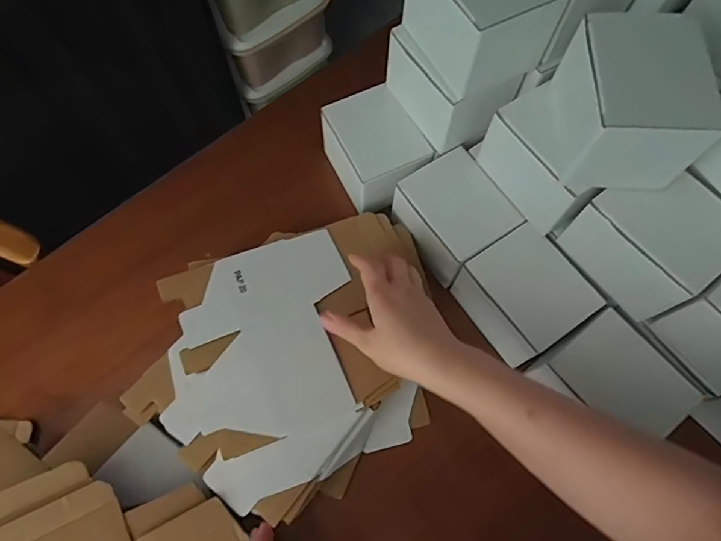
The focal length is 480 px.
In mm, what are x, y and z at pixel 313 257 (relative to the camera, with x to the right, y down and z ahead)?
(-53, -14, 528)

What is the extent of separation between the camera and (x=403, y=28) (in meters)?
0.50

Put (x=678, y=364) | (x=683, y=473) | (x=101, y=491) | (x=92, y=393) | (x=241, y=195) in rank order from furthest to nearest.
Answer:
1. (x=241, y=195)
2. (x=92, y=393)
3. (x=678, y=364)
4. (x=101, y=491)
5. (x=683, y=473)

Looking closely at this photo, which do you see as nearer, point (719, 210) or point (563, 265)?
point (719, 210)

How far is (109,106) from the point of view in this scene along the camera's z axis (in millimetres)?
1118

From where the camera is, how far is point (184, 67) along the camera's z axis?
117.3cm

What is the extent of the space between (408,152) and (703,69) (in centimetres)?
27.2

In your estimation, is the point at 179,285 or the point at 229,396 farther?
the point at 179,285

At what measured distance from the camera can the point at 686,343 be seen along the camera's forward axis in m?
0.44

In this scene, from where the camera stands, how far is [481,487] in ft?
2.21

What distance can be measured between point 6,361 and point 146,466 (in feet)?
0.75

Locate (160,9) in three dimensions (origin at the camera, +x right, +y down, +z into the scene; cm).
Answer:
(-44.0, -57.2, 104.8)

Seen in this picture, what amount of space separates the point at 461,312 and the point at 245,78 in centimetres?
108.3

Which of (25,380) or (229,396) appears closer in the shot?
(229,396)

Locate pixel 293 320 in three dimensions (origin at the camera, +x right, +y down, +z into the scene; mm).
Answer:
(-69, 52, 489)

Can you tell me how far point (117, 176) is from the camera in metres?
1.19

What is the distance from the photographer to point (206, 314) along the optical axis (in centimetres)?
48.6

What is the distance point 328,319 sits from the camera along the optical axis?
458 mm

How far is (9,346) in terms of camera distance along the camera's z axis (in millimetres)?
554

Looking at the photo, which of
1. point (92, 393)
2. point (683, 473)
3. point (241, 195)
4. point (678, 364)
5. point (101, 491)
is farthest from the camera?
point (241, 195)

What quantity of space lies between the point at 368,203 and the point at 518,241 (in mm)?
182

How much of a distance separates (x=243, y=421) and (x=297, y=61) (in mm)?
1244

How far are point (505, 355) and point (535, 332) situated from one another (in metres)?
0.05
